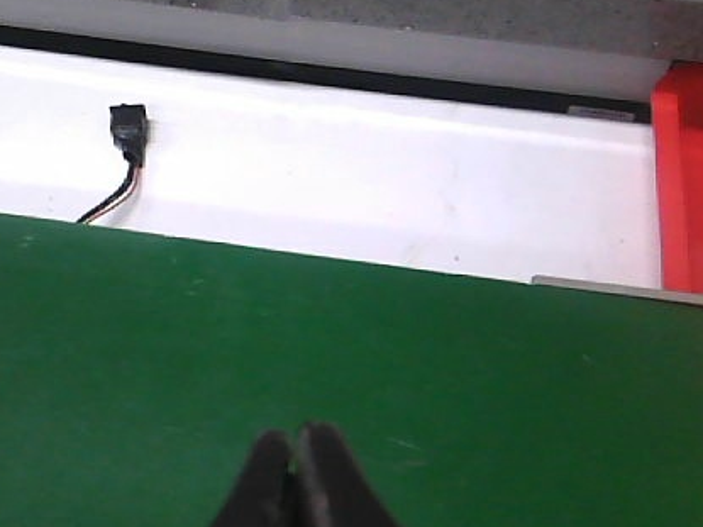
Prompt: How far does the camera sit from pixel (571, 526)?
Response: ~12.0 in

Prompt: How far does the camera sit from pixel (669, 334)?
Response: ~13.7 in

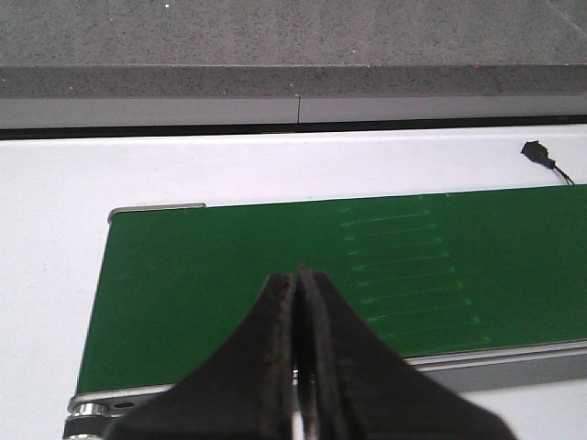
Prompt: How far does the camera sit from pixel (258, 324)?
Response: ~3.5 in

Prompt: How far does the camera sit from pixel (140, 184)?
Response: ~19.6 in

